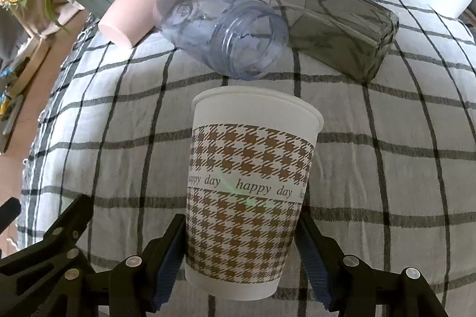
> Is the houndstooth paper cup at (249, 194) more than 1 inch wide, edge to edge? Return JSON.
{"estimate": true}
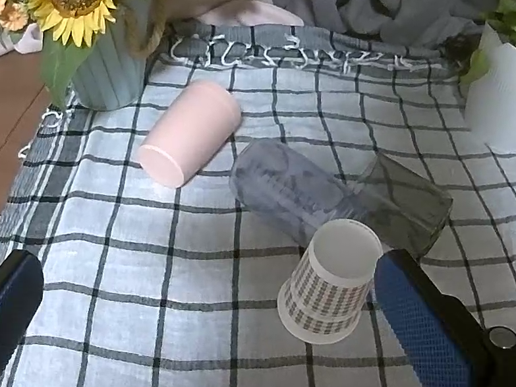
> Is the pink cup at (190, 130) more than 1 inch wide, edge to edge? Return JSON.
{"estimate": true}
